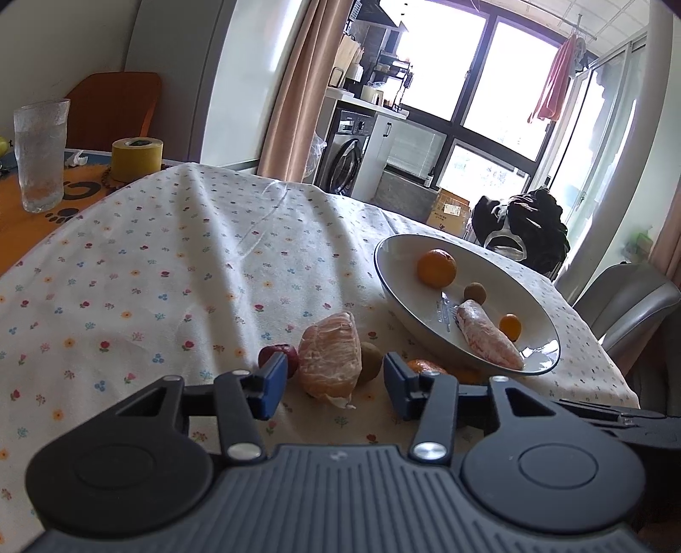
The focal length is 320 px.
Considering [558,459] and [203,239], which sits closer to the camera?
[558,459]

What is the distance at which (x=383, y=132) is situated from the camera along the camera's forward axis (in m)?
2.18

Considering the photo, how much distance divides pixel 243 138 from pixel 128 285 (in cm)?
92.6

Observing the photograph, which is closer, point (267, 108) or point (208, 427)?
point (208, 427)

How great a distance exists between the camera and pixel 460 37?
196.6 centimetres

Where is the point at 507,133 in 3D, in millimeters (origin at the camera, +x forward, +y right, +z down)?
(2161, 1423, -1262)

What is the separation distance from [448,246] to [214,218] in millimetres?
261

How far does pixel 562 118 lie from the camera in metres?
1.59

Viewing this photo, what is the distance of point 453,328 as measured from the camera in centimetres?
27.3

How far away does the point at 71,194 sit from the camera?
28.2 centimetres

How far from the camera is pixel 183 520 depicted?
0.04 metres

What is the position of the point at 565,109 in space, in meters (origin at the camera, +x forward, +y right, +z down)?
(1.509, 1.572, -1.203)

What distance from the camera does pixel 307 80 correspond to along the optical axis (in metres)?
1.01

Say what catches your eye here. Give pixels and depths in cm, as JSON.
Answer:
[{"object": "peeled pomelo wedge", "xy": [330, 366], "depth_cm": 17.0}]

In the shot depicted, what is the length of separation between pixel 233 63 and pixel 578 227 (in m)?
1.54

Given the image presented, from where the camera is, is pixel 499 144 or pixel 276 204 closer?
pixel 276 204

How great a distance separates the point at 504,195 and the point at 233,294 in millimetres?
2802

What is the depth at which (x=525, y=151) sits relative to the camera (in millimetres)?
2157
